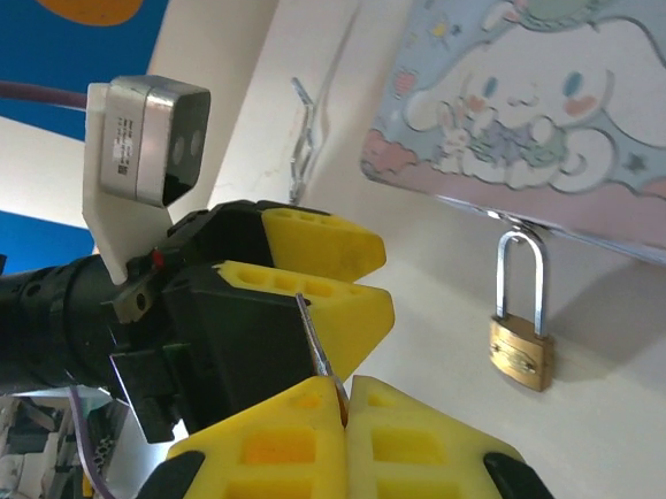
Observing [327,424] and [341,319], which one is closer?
[327,424]

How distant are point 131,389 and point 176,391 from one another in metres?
0.016

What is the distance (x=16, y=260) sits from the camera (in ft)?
2.071

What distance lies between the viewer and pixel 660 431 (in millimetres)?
166

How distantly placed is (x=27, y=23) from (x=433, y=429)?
27.46 inches

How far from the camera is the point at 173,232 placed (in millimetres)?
207

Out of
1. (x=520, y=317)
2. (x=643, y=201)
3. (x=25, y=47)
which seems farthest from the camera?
(x=25, y=47)

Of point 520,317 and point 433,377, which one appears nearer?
point 520,317

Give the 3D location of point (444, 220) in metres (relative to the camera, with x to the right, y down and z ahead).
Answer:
(0.069, -0.018, 0.279)

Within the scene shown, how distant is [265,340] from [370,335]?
0.038 metres

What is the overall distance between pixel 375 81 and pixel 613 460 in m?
0.310

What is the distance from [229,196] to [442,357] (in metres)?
0.430

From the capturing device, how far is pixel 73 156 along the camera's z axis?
0.623 m

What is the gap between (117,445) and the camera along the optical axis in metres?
0.774

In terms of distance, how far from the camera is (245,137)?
0.613m

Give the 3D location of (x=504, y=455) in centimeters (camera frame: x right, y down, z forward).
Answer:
(2.4, 2.9, 6.4)

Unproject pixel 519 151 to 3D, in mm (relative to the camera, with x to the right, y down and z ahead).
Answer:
(65, -34, 155)

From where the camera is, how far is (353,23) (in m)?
0.432

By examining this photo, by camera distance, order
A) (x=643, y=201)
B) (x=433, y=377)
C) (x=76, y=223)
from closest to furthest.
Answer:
1. (x=643, y=201)
2. (x=433, y=377)
3. (x=76, y=223)

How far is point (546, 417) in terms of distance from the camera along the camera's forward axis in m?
0.201

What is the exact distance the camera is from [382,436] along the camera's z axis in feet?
0.233

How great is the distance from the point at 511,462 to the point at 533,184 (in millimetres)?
108

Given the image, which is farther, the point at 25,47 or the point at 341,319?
the point at 25,47
